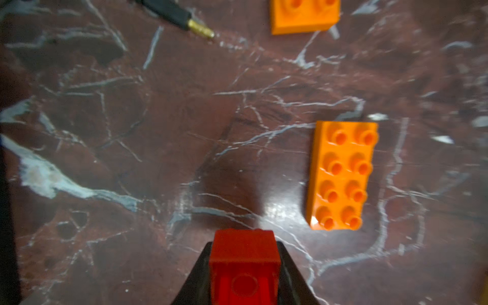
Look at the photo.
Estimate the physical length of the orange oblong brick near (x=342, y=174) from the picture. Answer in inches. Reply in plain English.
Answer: The span of the orange oblong brick near (x=342, y=174) along its longest direction is 2.4 inches.
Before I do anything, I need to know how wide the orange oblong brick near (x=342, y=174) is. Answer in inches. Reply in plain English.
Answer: The real width of the orange oblong brick near (x=342, y=174) is roughly 1.4 inches.
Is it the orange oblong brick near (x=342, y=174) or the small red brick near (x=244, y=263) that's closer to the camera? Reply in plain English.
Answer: Comparing how far the orange oblong brick near (x=342, y=174) and the small red brick near (x=244, y=263) are from the camera, the nearer is the small red brick.
